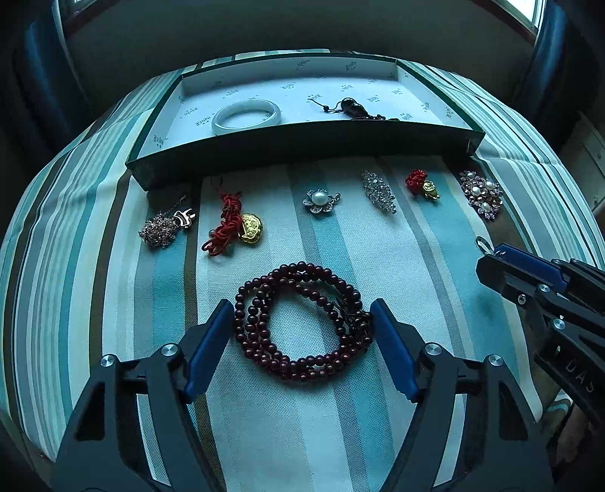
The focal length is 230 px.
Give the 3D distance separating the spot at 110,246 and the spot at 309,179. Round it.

about 17 cm

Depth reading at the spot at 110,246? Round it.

about 14 cm

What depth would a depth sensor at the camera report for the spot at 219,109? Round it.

about 22 cm

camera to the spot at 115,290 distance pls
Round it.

about 12 cm

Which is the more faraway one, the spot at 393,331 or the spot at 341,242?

the spot at 341,242

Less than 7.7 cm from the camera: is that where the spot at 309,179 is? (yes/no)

no

